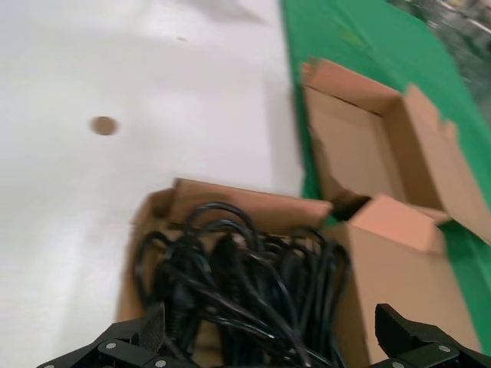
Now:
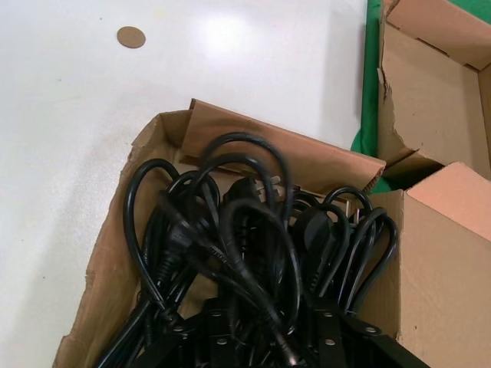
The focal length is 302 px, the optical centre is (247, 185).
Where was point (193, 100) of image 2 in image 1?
[176, 179]
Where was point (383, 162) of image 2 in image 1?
[330, 203]
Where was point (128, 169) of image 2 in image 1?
[132, 245]
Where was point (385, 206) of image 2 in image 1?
[336, 237]
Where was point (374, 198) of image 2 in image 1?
[327, 231]
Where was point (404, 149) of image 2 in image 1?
[342, 190]
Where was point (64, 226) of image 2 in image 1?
[75, 306]
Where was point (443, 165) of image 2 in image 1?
[371, 198]
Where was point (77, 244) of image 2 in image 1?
[90, 320]
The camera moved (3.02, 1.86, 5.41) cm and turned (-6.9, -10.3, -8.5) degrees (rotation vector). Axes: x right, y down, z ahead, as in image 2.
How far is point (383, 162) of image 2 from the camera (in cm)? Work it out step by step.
In image 1: (330, 203)
Lens distortion: small
With the camera's turn undone = (330, 203) rotated by (6.9, 10.3, 8.5) degrees = (391, 184)
Parallax in y = 184 - 162 = 22 px
Pixels from centre = 184 - 185 = -1 px
Depth = (focal length * move down - pixels from centre * move ahead) / parallax = (302 * 1.86 - (-1) * 5.41) / 22 = (561.72 - (-5.41)) / 22 = 567.13 / 22 = 25.8 cm
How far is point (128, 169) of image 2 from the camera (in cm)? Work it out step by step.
In image 1: (132, 245)
Lens distortion: small
With the camera's turn undone = (132, 245) rotated by (6.9, 10.3, 8.5) degrees = (187, 193)
Parallax in x = 187 - 128 = 59 px
Pixels from centre = 187 - 247 = -60 px
Depth = (focal length * move right - pixels from centre * move ahead) / parallax = (302 * 3.02 - (-60) * 5.41) / 59 = (912.04 - (-324.6)) / 59 = 1236.64 / 59 = 21.0 cm
